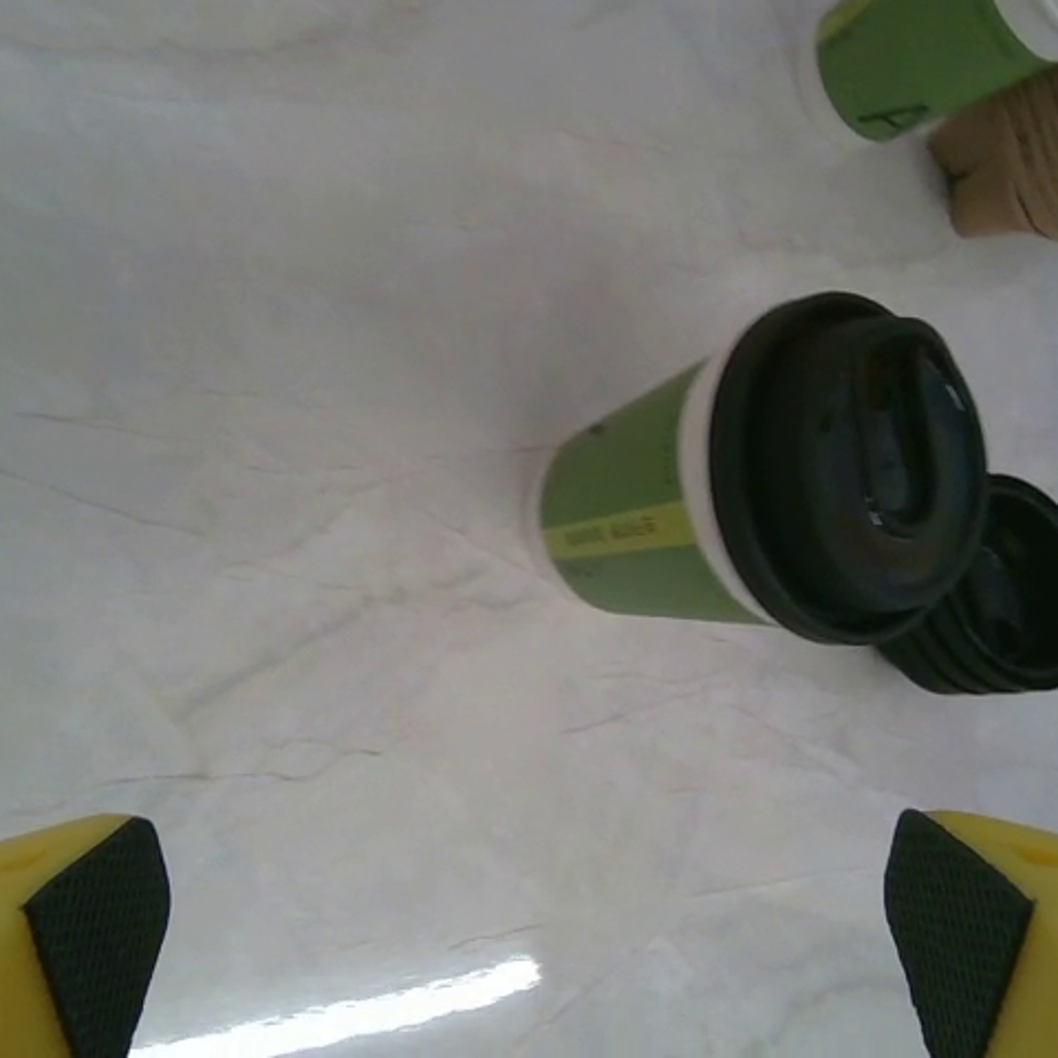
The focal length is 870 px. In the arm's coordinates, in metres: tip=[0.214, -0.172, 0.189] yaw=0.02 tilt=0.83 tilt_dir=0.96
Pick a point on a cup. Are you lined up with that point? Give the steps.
Cup: at (792, 486)
Spot straight below the gripper: (186, 760)
Error right in the image ≈ 0.100 m
Error up in the image ≈ 0.062 m
Image right, in the arm's axes = (cos(yaw), sin(yaw)) = (cos(0.02), sin(0.02)) = (1.000, 0.020)
Image up, in the arm's axes = (-sin(yaw), cos(yaw)) = (-0.020, 1.000)
Move = error right × image right + error up × image up = 0.100 × (1.000, 0.020) + 0.062 × (-0.020, 1.000) = (0.099, 0.064) m
Goal = tip + move = (0.214, -0.172) + (0.099, 0.064) = (0.313, -0.108) m
Distance to move = √(0.099² + 0.064²) = 0.118 m
Lined up (within 0.02 m)? 0.118 ≥ 0.02, so no
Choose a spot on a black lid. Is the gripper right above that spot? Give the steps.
Black lid: at (1019, 627)
Spot straight below the gripper: (186, 760)
Error right in the image ≈ 0.322 m
Error up in the image ≈ 0.042 m
Image right, in the arm's axes = (cos(yaw), sin(yaw)) = (cos(0.02), sin(0.02)) = (1.000, 0.020)
Image up, in the arm's axes = (-sin(yaw), cos(yaw)) = (-0.020, 1.000)
Move = error right × image right + error up × image up = 0.322 × (1.000, 0.020) + 0.042 × (-0.020, 1.000) = (0.321, 0.048) m
Goal = tip + move = (0.214, -0.172) + (0.321, 0.048) = (0.535, -0.124) m
Distance to move = √(0.321² + 0.048²) = 0.325 m
Lined up (within 0.02 m)? 0.325 ≥ 0.02, so no
